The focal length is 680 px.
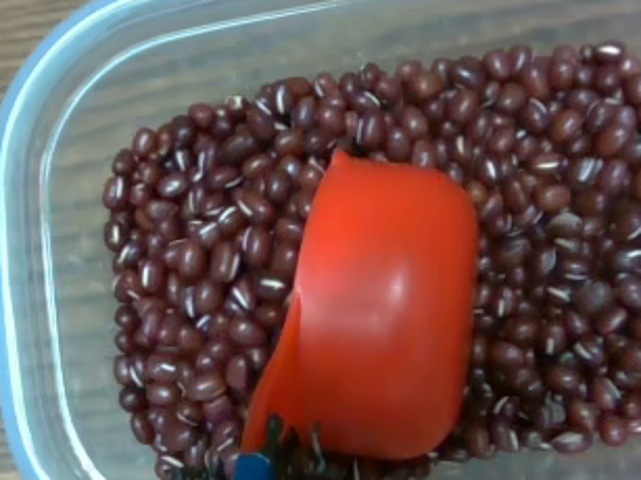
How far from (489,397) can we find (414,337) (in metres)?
0.04

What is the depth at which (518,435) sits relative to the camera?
0.477 feet

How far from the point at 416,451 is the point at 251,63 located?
0.409 feet

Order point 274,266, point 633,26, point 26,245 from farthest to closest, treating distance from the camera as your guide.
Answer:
point 633,26
point 274,266
point 26,245

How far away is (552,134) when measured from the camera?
0.15m

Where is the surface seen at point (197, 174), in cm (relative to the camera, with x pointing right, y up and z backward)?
(-2.8, 1.5, -15.1)

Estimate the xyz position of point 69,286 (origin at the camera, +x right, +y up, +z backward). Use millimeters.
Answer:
(-73, -14, -191)

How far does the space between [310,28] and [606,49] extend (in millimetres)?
83

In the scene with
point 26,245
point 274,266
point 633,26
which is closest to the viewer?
point 26,245

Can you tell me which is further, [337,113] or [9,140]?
[337,113]

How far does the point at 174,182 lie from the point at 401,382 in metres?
0.07

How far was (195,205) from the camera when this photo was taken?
148mm

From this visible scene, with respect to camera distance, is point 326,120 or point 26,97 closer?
point 26,97

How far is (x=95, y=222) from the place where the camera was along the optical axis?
0.19 metres

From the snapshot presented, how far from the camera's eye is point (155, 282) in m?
0.15

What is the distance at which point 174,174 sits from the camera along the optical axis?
0.500ft

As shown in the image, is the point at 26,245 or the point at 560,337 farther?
the point at 560,337

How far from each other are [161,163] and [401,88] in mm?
57

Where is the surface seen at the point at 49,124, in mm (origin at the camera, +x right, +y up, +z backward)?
(-52, 22, -125)

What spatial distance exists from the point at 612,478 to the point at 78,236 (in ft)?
0.53

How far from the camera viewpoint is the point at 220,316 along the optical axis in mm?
141

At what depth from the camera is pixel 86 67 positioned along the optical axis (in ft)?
0.42

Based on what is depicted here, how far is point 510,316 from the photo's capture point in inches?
5.67
